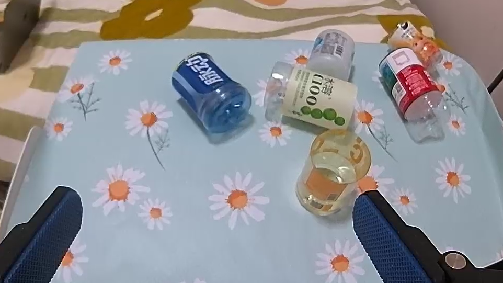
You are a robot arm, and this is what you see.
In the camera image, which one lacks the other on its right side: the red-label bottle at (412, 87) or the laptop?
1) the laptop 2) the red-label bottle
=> 2
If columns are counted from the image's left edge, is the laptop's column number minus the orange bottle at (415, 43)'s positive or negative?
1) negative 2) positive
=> 1
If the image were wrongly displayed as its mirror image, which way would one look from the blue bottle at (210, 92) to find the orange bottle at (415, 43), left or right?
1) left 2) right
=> 1
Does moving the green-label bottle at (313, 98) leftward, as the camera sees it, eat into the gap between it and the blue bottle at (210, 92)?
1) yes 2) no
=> 1
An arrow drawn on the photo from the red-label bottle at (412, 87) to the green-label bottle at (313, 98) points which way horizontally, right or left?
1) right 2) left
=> 2
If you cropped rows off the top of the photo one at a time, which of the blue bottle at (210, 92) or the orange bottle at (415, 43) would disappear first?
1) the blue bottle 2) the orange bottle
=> 2
